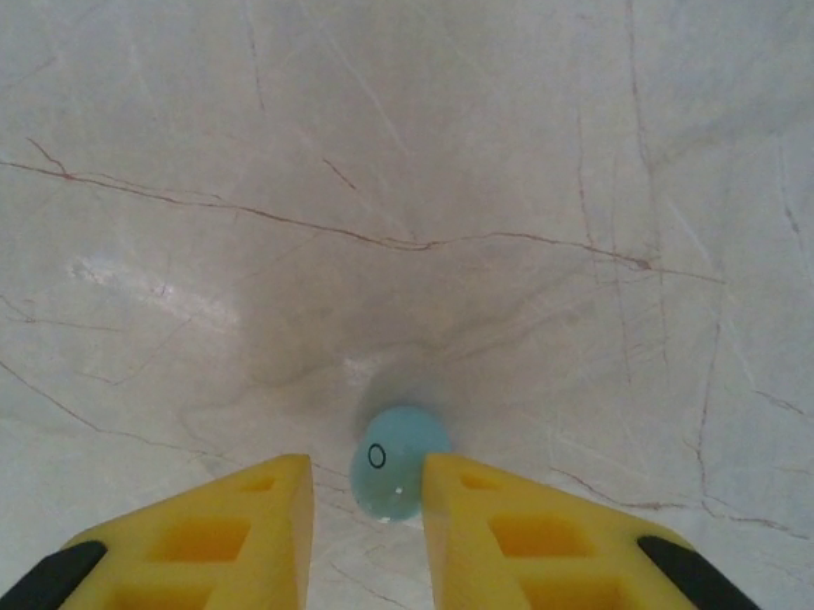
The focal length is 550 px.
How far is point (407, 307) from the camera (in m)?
0.10
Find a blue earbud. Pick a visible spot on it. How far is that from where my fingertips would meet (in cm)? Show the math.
Where the fingertips would meet: pixel (367, 483), depth ≈ 9.3 cm
Blue earbud: pixel (396, 460), depth ≈ 9.5 cm
Ahead = object depth - fingertip depth = 9.5 - 9.3 = 0.2 cm
Right of the fingertips ≈ 0.5 cm
Down from the fingertips ≈ -0.3 cm
Straight-line distance = √(ahead² + right² + down²) = √(0.2² + 0.5² + (-0.3)²) = 0.6 cm
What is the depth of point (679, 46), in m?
0.08
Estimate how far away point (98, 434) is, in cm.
10.9
